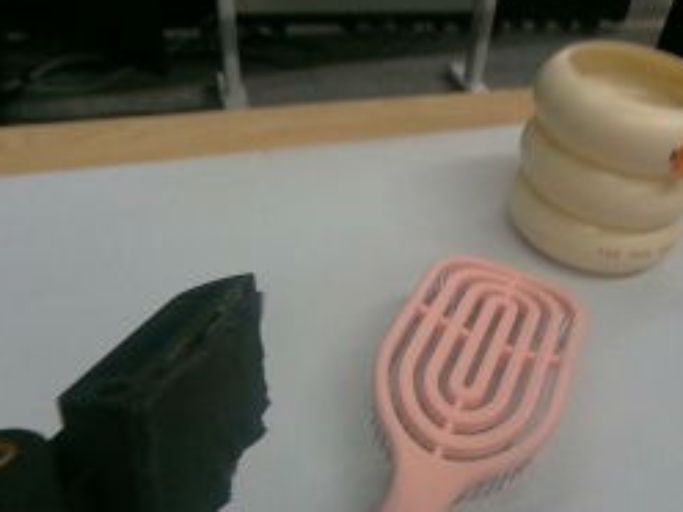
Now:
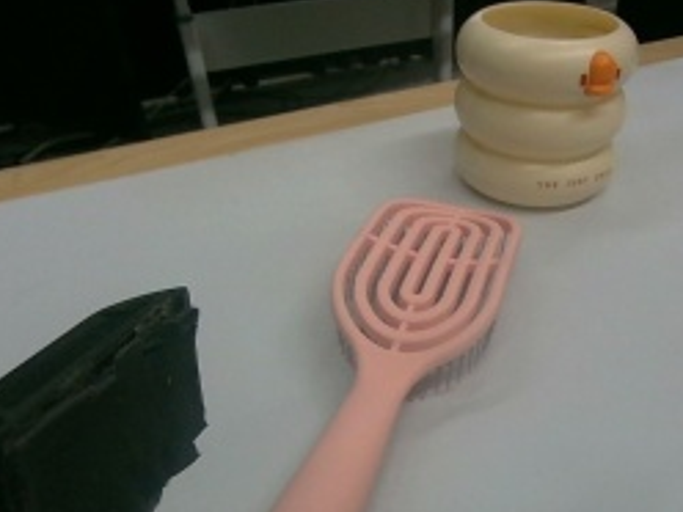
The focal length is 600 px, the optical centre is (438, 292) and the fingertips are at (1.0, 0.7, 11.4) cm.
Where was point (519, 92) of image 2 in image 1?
[598, 153]
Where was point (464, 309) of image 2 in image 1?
[517, 417]
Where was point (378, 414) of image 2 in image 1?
out of view
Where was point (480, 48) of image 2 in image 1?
[563, 94]
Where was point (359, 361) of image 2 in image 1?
[398, 461]
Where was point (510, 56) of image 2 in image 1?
[596, 112]
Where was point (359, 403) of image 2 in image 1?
out of view
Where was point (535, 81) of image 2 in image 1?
[620, 147]
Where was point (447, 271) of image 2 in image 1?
[502, 361]
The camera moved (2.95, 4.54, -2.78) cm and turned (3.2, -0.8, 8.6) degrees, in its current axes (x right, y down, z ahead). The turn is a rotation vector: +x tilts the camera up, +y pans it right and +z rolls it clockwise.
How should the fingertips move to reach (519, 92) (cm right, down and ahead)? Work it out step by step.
In image 1: (598, 153)
Lens distortion: small
With the camera's turn undone = (598, 153) rotated by (-3.2, 0.8, -8.6) degrees = (585, 165)
Disparity in y = 165 - 92 = 73 px
Pixels from centre = 165 - 292 = -127 px
Depth = (focal length · move down - pixels from centre · move ahead) / disparity = (600 · 4.54 - (-127) · (-2.78)) / 73 = (2724 - 353.06) / 73 = 2370.94 / 73 = 32.5 cm
Right of the camera = (x - centre x) · depth / focal length = (519 - 438) · 32.5 / 600 = 4.4 cm
Down from the camera = (y - centre y) · depth / focal length = (92 - 292) · 32.5 / 600 = -10.8 cm
Offset = (right, down, depth) - fingertips = (4.4, -10.8, 32.5) - (1.0, 0.7, 11.4) = (3.4, -11.5, 21.1) cm
Between the fingers? no
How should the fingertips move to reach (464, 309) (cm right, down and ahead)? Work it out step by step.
In image 1: (517, 417)
Lens distortion: small
With the camera's turn undone = (517, 417) rotated by (-3.2, 0.8, -8.6) degrees = (547, 438)
Disparity in y = 438 - 309 = 129 px
Pixels from centre = 438 - 292 = 146 px
Depth = (focal length · move down - pixels from centre · move ahead) / disparity = (600 · 4.54 - 146 · (-2.78)) / 129 = (2724 - (-405.88)) / 129 = 3129.88 / 129 = 24.3 cm
Right of the camera = (x - centre x) · depth / focal length = (464 - 438) · 24.3 / 600 = 1.1 cm
Down from the camera = (y - centre y) · depth / focal length = (309 - 292) · 24.3 / 600 = 0.7 cm
Offset = (right, down, depth) - fingertips = (1.1, 0.7, 24.3) - (1.0, 0.7, 11.4) = (0.1, 0.0, 12.9) cm
Between the fingers? no
